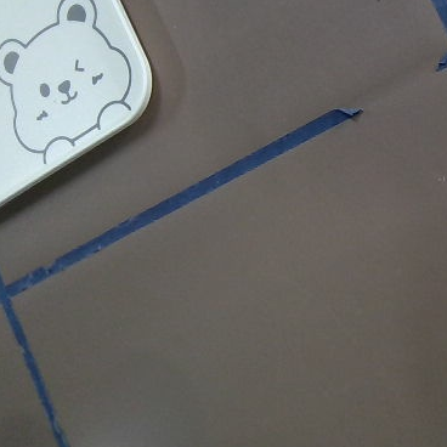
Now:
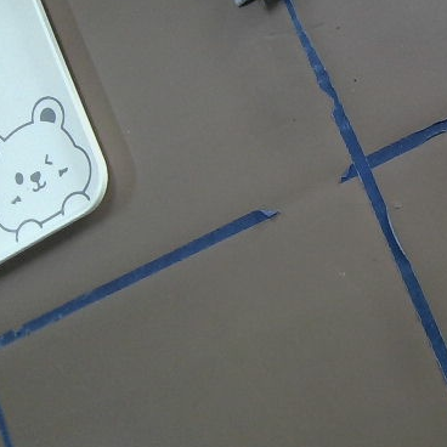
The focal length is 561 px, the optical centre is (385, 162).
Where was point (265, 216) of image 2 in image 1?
[346, 116]
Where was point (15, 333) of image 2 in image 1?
[46, 270]
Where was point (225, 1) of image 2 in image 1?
out of view
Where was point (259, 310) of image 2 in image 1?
[340, 226]
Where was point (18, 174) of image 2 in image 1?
[44, 85]
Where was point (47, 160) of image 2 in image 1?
[78, 67]
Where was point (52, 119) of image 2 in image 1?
[82, 18]
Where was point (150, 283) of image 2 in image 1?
[206, 203]
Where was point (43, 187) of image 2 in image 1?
[73, 98]
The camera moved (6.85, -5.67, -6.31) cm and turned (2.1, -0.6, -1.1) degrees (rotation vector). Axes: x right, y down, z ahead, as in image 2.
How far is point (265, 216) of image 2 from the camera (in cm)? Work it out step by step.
In image 1: (346, 116)
Lens distortion: small
Without the rotation = (346, 116) rotated by (-2.1, 0.6, 1.1) degrees = (353, 136)
Disparity in x = 353 − 265 = 88 px
Pixels from centre = 353 − 385 = -32 px
Depth = (focal length × move right − pixels from centre × move ahead) ÷ disparity = (561 × 6.85 − (-32) × (-6.31)) ÷ 88 = (3842.85 − 201.92) ÷ 88 = 3640.93 ÷ 88 = 41.4 cm
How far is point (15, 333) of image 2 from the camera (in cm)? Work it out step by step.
In image 1: (46, 270)
Lens distortion: small
Without the rotation = (46, 270) rotated by (-2.1, 0.6, 1.1) degrees = (49, 284)
Disparity in y = 284 − 333 = -49 px
Pixels from centre = 284 − 162 = 122 px
Depth = (focal length × move down − pixels from centre × move ahead) ÷ disparity = (561 × (-5.67) − 122 × (-6.31)) ÷ (-49) = (-3180.87 − (-769.82)) ÷ (-49) = -2411.05 ÷ (-49) = 49.2 cm
